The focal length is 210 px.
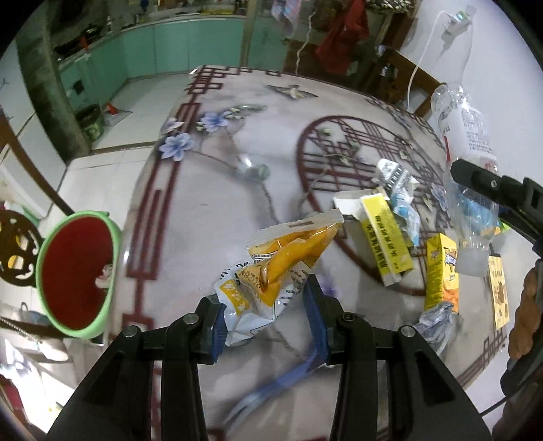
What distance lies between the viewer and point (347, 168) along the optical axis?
335mm

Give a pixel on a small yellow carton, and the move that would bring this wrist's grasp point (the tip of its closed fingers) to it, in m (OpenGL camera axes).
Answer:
[441,271], offset (0.263, -0.040, -0.097)

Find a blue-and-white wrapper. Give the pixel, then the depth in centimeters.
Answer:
(400, 193), 27.8 centimeters

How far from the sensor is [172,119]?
326 mm

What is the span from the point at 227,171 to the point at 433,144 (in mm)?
695

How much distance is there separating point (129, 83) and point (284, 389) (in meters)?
2.92

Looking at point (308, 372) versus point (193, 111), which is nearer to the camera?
point (308, 372)

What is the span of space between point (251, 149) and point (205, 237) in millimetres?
163

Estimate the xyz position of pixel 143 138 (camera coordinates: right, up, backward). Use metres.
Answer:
(-0.924, 0.627, -1.255)

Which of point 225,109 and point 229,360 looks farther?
point 225,109

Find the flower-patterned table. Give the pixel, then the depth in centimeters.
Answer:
(210,210), 25.2 centimeters

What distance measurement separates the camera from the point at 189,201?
253 mm

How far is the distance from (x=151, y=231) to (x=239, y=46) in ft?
7.93

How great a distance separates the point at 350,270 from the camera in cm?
24.5

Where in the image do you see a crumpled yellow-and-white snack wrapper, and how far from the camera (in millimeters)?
(282, 261), 96 millimeters

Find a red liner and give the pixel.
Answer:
(77, 271)

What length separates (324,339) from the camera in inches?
2.76

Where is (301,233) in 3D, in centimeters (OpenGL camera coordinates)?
(1.6, -0.5, -10.2)

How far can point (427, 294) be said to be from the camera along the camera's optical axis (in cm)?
23.8

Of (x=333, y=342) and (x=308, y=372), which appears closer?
(x=333, y=342)

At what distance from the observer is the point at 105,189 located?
1.02 m

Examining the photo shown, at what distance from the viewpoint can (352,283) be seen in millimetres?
237

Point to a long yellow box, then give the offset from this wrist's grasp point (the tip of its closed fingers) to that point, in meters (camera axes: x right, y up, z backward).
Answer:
(387, 244), offset (0.141, 0.010, -0.086)
